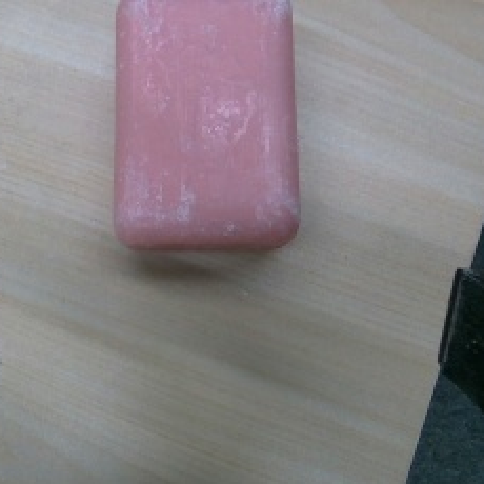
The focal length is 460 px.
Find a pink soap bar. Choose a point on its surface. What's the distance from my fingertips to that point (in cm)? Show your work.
Where the fingertips would meet: pixel (213, 287), depth ≈ 11.2 cm
Pink soap bar: pixel (207, 121), depth ≈ 12.5 cm
Forward = object depth − fingertip depth = 12.5 − 11.2 = 1.3 cm
Right of the fingertips ≈ -0.1 cm
Down from the fingertips ≈ -4.5 cm
Distance = √(forward² + right² + down²) = √(1.3² + (-0.1)² + (-4.5)²) = 4.7 cm
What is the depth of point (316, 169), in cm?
15.4
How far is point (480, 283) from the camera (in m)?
0.08
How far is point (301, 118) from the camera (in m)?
0.16
